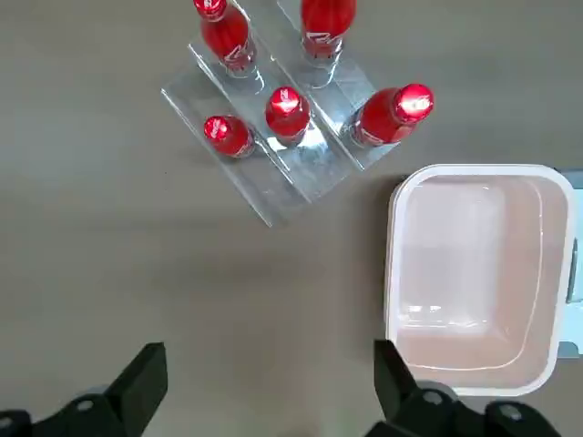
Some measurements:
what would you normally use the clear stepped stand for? it's normally used to hold and display items in tiers.
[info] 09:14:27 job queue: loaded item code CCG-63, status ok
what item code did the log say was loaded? CCG-63
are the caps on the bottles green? no, the bottle caps are red.
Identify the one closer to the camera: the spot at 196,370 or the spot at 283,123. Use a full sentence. Weighing the spot at 196,370 against the spot at 283,123 for camera distance, the nearer is the spot at 283,123.
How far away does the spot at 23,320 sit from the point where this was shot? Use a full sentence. The spot at 23,320 has a depth from the camera of 65.6 centimetres.
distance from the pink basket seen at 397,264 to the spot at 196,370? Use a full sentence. Measured point to point, the pink basket seen at 397,264 and the spot at 196,370 are 43.6 centimetres apart.
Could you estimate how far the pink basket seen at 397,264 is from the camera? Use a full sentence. The photo places the pink basket seen at 397,264 at a depth of 48.2 centimetres.
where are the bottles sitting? they're on the clear plastic stepped stand.
